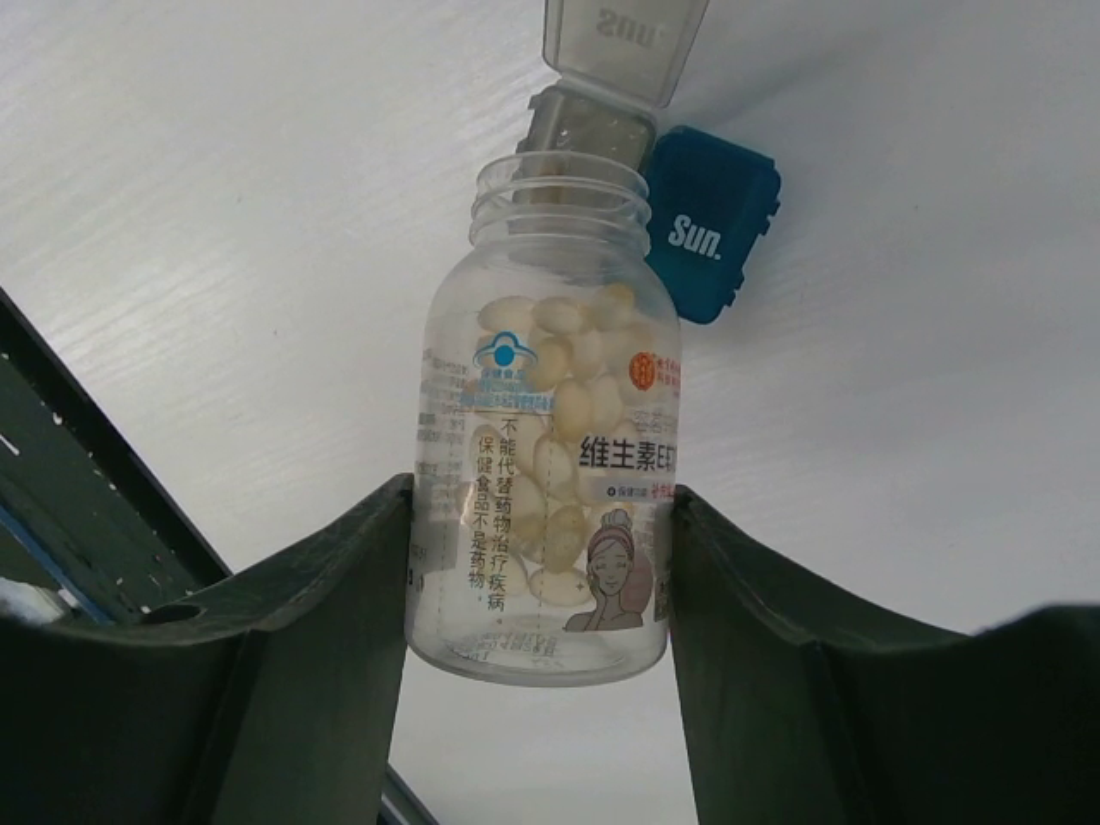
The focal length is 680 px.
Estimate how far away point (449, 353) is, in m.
0.11
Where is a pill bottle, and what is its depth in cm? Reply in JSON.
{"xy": [540, 549], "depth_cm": 10.6}
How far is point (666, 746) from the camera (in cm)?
27.5
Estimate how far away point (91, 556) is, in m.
0.28
